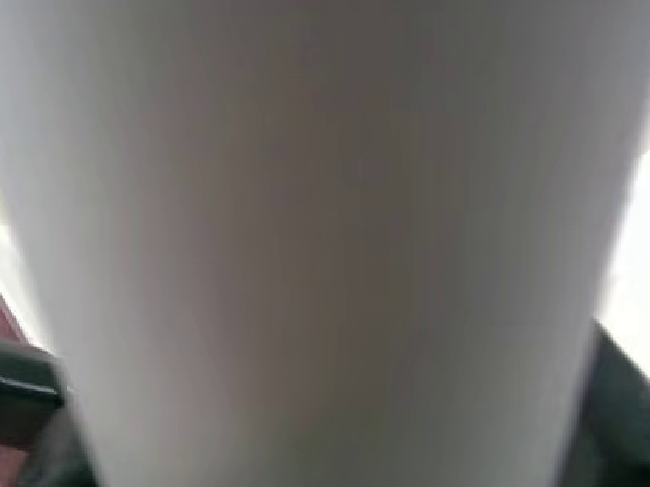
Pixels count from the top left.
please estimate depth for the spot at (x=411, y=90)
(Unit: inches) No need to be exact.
2
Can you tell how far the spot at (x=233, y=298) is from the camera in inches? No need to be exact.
2
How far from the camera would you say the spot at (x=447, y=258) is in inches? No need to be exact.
2
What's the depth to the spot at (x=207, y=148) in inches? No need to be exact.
2
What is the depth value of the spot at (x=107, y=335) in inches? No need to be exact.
2
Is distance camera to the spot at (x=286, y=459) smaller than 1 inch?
no
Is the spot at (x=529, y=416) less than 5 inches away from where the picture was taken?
yes
